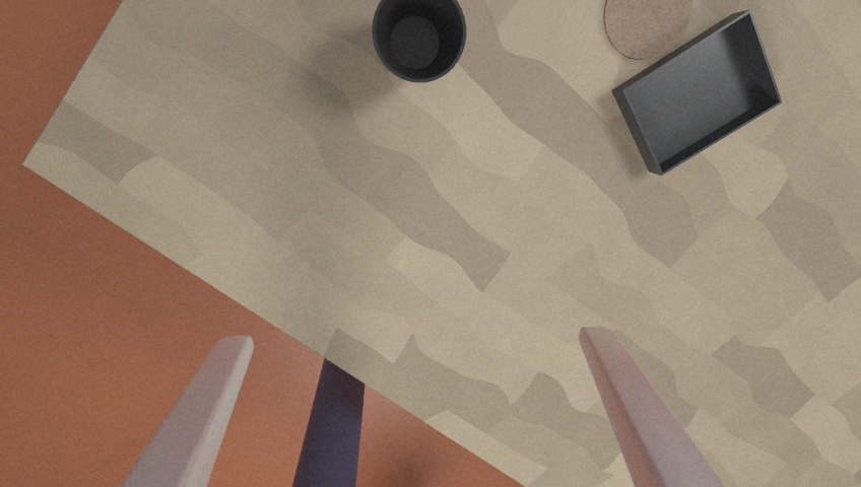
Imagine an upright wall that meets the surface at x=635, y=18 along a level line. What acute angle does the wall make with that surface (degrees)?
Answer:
90 degrees
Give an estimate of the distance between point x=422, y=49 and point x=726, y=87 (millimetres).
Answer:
332 millimeters
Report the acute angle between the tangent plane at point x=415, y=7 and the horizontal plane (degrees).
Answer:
82 degrees
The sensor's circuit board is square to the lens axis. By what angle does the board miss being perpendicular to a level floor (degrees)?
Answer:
71 degrees
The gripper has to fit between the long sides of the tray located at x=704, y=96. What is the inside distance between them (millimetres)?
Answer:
99 millimeters
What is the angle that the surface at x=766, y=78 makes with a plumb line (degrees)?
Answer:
1 degree
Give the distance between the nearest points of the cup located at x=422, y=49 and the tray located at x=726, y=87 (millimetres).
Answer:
182 millimeters
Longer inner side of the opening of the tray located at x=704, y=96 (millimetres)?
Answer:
138 millimeters
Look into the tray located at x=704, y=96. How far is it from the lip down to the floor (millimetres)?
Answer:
24 millimeters
